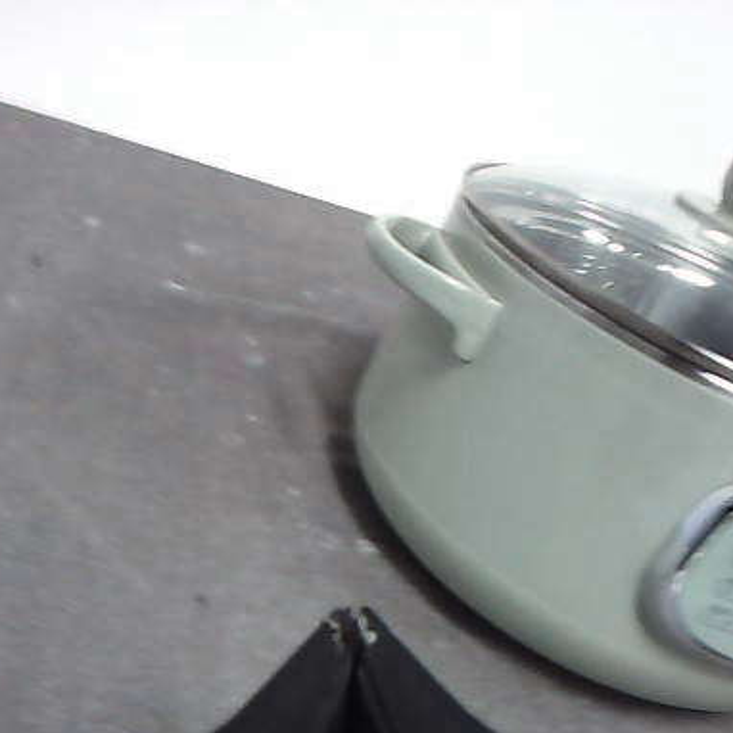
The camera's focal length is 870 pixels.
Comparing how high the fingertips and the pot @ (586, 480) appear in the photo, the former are lower.
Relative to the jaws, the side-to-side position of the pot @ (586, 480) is 8 cm to the right.
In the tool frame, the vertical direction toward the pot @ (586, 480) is down.
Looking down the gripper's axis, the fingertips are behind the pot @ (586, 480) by 16 cm.
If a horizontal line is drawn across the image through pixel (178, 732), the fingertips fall above it.
